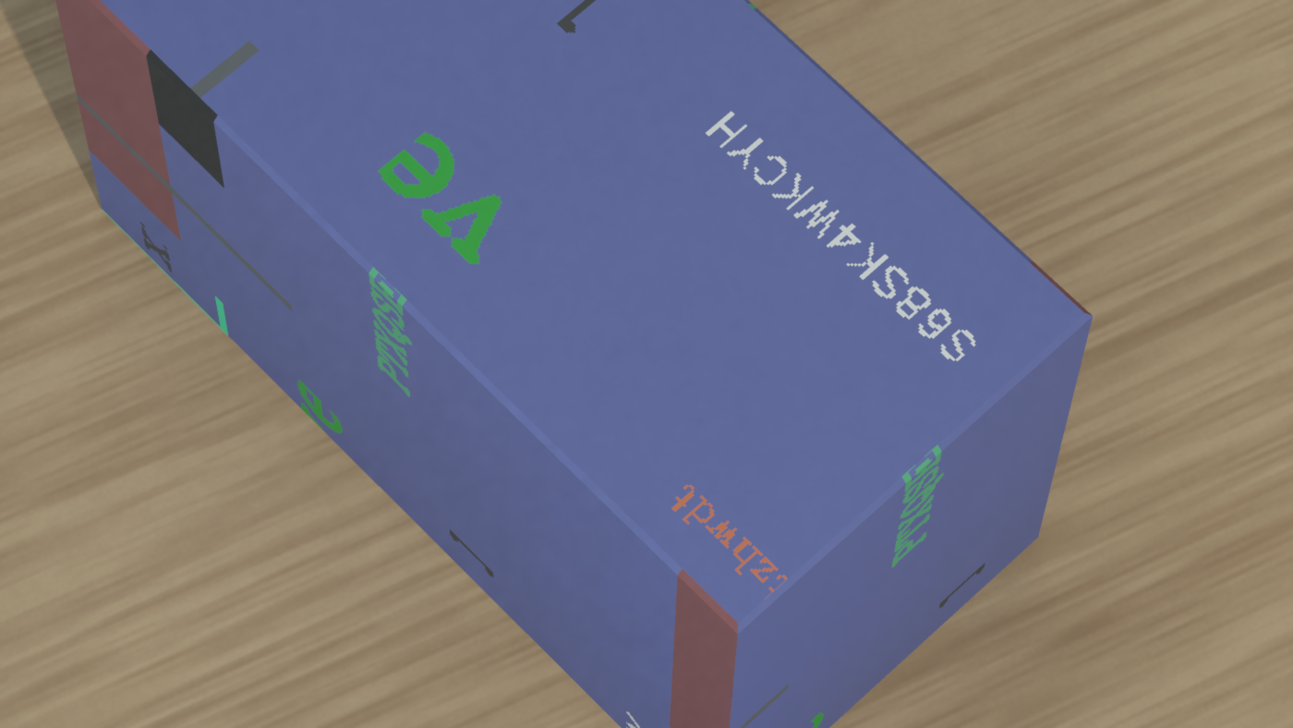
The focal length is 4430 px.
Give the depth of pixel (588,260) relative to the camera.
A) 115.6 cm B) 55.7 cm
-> B
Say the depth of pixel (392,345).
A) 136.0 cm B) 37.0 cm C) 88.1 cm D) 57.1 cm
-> D
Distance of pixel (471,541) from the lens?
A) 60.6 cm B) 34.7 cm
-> A
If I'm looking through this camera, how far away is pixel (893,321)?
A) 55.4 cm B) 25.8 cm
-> A
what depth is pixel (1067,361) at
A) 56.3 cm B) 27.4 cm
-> A
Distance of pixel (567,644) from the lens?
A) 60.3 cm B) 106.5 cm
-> A
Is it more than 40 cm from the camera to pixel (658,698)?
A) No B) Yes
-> B
